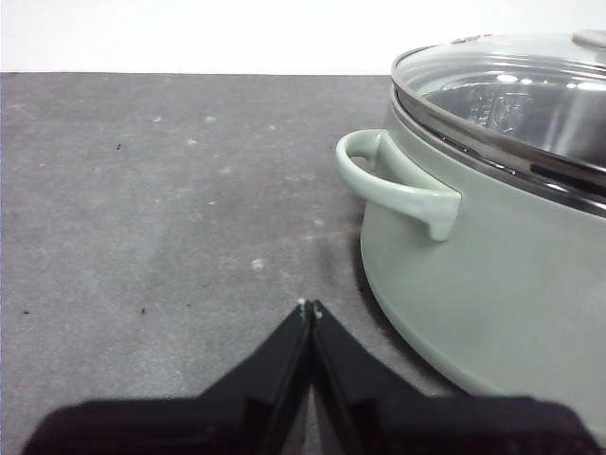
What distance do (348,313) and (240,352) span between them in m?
0.08

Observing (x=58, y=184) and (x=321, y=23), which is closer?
(x=58, y=184)

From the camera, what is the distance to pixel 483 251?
183 mm

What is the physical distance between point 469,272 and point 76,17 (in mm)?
702

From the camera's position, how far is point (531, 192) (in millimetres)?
160

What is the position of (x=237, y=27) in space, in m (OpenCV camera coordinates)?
(-0.116, -0.319, 0.685)

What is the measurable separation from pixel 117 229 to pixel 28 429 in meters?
0.17

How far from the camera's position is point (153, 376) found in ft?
0.79

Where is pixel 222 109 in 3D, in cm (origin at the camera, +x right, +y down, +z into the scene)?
(-11.8, -16.1, 58.3)

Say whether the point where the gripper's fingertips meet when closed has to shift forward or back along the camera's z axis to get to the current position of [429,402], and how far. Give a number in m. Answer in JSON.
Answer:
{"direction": "back", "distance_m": 0.076}

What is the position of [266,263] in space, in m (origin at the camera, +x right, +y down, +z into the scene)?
(-0.033, 0.027, 0.325)

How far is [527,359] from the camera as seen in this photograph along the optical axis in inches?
7.35

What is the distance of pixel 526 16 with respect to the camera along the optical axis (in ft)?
2.44

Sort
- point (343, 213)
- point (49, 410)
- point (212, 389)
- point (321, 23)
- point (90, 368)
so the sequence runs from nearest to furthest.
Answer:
1. point (212, 389)
2. point (49, 410)
3. point (90, 368)
4. point (343, 213)
5. point (321, 23)

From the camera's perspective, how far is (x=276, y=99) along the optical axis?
24.72 inches

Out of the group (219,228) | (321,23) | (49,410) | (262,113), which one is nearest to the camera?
(49,410)

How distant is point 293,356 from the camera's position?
3.74 inches

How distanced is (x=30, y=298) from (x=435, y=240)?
10.28 inches

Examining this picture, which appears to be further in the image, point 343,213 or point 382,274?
point 343,213

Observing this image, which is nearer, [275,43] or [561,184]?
[561,184]

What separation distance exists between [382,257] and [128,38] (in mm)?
616

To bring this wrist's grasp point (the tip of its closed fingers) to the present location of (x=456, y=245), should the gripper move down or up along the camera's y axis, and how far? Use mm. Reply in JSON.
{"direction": "up", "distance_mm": 19}

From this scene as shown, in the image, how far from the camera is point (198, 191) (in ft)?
1.33

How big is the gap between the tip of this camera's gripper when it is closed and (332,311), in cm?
15.8

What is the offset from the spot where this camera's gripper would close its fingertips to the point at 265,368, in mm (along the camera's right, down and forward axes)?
(-9, 2, -43)

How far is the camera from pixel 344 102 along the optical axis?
2.052 feet

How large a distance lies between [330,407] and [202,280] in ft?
0.76
